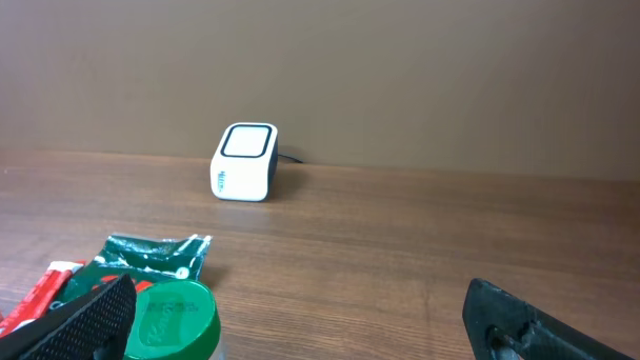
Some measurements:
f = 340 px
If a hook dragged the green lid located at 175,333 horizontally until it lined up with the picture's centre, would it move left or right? Right
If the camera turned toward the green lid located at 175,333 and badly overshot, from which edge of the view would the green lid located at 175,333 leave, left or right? Right
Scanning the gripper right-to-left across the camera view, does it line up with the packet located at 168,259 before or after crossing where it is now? After
